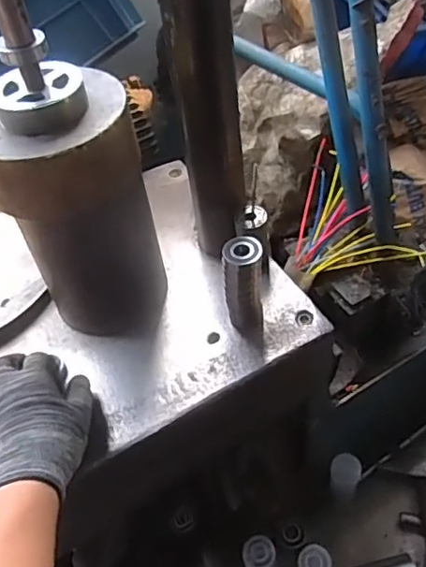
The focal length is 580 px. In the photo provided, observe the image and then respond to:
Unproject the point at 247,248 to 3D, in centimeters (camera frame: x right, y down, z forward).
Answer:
(3.5, -3.6, 57.6)

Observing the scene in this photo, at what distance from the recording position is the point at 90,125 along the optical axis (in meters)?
0.49

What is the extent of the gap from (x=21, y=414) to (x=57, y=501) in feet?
0.28

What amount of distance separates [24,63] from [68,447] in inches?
12.69

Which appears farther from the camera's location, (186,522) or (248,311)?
(186,522)

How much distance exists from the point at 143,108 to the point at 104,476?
0.57 meters

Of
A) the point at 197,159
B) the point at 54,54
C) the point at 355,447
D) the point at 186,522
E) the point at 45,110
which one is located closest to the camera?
the point at 45,110

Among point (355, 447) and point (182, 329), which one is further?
point (355, 447)

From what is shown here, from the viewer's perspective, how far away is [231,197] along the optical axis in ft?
2.14

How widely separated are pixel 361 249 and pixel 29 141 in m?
0.44

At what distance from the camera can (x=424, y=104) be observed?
115.2cm

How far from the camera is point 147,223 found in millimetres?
630

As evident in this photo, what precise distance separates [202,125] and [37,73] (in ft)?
0.56

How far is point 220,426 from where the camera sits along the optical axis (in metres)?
0.86

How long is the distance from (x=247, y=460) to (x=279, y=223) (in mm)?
362

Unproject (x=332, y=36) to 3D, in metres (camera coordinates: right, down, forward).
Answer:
(0.134, -0.276, 0.622)

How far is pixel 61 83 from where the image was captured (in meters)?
0.50

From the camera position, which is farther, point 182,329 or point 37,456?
point 182,329

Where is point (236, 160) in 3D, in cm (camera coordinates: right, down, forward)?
(2.6, -13.6, 62.8)

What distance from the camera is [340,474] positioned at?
868 millimetres

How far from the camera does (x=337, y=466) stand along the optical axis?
87.1 centimetres

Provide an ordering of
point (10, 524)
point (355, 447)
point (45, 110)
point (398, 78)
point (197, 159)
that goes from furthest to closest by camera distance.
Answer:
point (398, 78) → point (355, 447) → point (197, 159) → point (45, 110) → point (10, 524)

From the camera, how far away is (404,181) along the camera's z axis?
114.9cm
